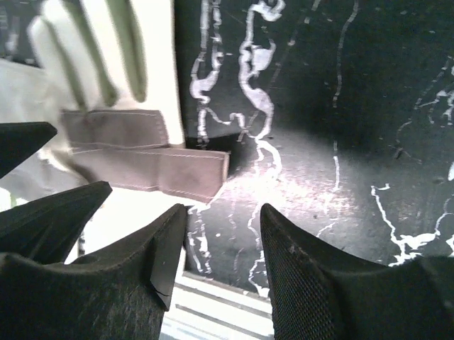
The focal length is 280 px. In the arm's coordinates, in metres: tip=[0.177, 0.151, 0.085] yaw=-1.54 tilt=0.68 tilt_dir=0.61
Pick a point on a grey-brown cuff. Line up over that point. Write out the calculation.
Grey-brown cuff: pixel (122, 149)
Going straight down, the gripper lands at: (263, 172)
Error right in the picture ≈ -0.127 m
Error up in the picture ≈ 0.009 m
Picture right, in the arm's axes = (cos(yaw), sin(yaw)) = (cos(-1.54), sin(-1.54)) = (0.031, -1.000)
Picture up, in the arm's axes = (-sin(yaw), cos(yaw)) = (1.000, 0.031)
Move = error right * picture right + error up * picture up = -0.127 * (0.031, -1.000) + 0.009 * (1.000, 0.031) = (0.005, 0.127) m
Target = tip + move = (0.177, 0.151) + (0.005, 0.127) = (0.182, 0.278) m
Length of the move = sqrt(0.005^2 + 0.127^2) = 0.127 m
Lined up before the move (within 0.02 m)? 0.127 >= 0.02, so no
